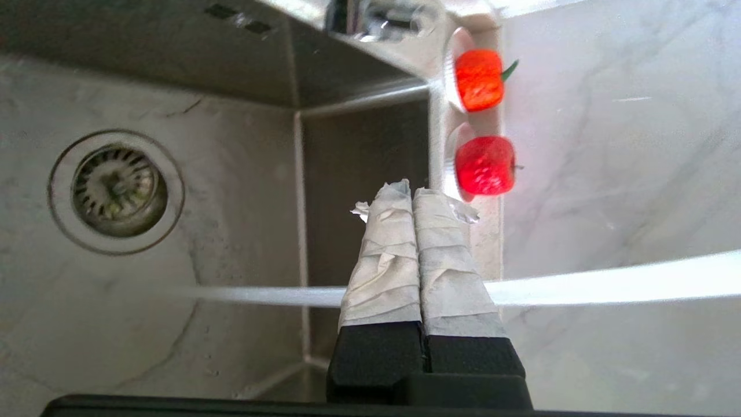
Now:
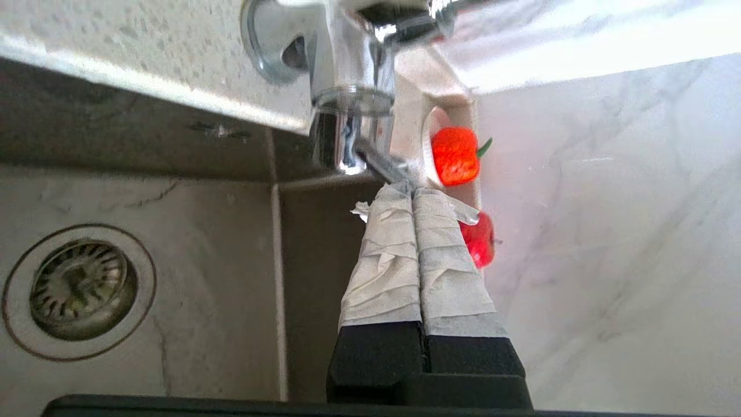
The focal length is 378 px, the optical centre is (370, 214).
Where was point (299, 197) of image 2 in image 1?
[320, 121]
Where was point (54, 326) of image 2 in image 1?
[94, 222]
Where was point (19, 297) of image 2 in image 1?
[62, 191]
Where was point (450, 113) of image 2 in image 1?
[475, 38]
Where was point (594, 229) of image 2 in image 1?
[622, 158]
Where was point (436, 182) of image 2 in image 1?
[458, 106]
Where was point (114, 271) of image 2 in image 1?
[146, 180]
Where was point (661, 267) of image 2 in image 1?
[690, 196]
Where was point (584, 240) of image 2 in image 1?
[610, 169]
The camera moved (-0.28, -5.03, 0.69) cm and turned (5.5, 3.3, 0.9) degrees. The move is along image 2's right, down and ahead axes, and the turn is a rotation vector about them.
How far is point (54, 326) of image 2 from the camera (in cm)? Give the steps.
Match in image 1: (94, 222)
Lens distortion: small
With the camera's turn undone = (94, 222) rotated by (-5.5, -3.3, -0.9) degrees = (57, 264)
Parallax in y = 264 - 326 = -62 px
Pixels from centre = 264 - 214 = 50 px
Depth = (focal length * move down - pixels from centre * move ahead) / parallax = (378 * (-5.03) - 50 * 0.69) / (-62) = (-1901.34 - 34.5) / (-62) = -1935.84 / (-62) = 31.2 cm
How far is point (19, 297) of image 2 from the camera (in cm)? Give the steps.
Match in image 1: (62, 191)
Lens distortion: small
With the camera's turn undone = (62, 191) rotated by (-5.5, -3.3, -0.9) degrees = (24, 232)
Parallax in y = 232 - 297 = -65 px
Pixels from centre = 232 - 214 = 18 px
Depth = (focal length * move down - pixels from centre * move ahead) / parallax = (378 * (-5.03) - 18 * 0.69) / (-65) = (-1901.34 - 12.42) / (-65) = -1913.76 / (-65) = 29.4 cm
